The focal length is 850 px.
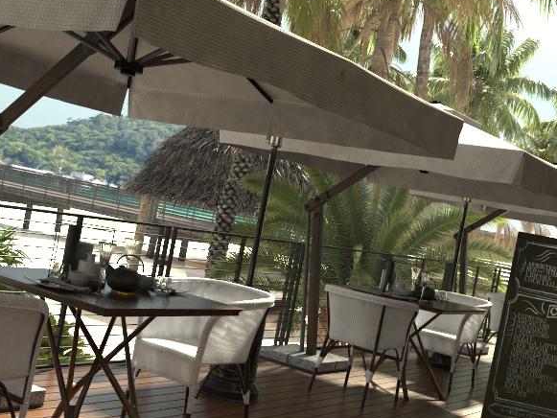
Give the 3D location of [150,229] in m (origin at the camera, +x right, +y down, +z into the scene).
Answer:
(-5.79, 0.93, 38.40)

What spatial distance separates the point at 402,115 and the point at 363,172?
334 centimetres

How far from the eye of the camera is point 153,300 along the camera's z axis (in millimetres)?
3832

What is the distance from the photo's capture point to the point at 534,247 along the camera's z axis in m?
5.27

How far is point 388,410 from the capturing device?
595 cm

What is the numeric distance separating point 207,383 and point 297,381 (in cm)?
114

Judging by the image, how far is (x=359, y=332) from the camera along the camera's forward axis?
5950 millimetres

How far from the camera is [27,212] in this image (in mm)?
47006

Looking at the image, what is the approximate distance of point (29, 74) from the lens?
500cm

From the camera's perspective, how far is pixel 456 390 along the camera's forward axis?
7239 millimetres

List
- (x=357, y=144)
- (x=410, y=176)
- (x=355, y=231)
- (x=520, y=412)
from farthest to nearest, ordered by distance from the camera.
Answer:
(x=355, y=231) → (x=410, y=176) → (x=520, y=412) → (x=357, y=144)

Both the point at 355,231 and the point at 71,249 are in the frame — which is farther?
the point at 355,231

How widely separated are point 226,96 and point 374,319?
190 cm

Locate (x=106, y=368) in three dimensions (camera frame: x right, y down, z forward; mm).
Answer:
(-795, 740, 3943)

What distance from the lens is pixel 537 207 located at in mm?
7456

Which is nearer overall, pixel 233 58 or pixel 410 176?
pixel 233 58

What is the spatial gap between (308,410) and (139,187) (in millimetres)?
18701

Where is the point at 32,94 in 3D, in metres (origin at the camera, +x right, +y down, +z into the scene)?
(-1.25, -0.58, 4.34)

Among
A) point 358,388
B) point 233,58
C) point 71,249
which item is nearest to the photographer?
point 233,58

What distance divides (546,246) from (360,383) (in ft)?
7.03

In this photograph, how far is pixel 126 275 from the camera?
12.6 feet

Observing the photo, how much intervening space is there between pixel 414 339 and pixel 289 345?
3.59 ft

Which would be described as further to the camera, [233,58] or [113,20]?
[233,58]
